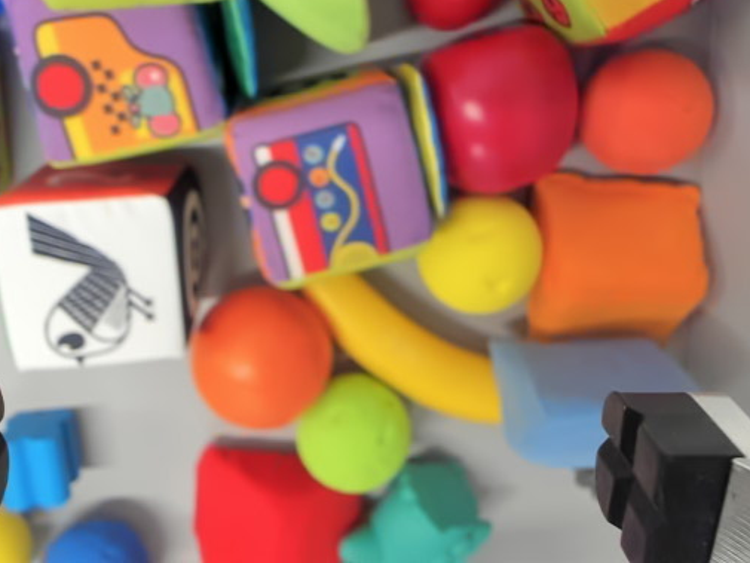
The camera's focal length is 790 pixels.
With the wrist camera held in place, toward which side should the orange ball @ (260, 351) be moved to centre it horizontally in the image?

right

Is the orange ball @ (260, 351) narrower than a width of 28mm?

no

